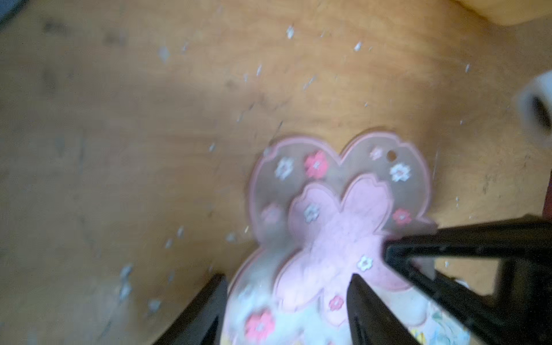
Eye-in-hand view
Comparing the point at [466, 192] and the point at [203, 264], the smaller distance from the camera belongs to the point at [203, 264].
The depth of the point at [376, 116] is 0.129 metres.
Between the point at [314, 109] and the point at [137, 239], the object deeper in the scene is the point at [314, 109].
Taking the point at [137, 132] as the reference, the point at [357, 147] is farther away by 0.050 metres.
As the crow flies, the point at [137, 239] to the point at [203, 264] is 0.029 metres.
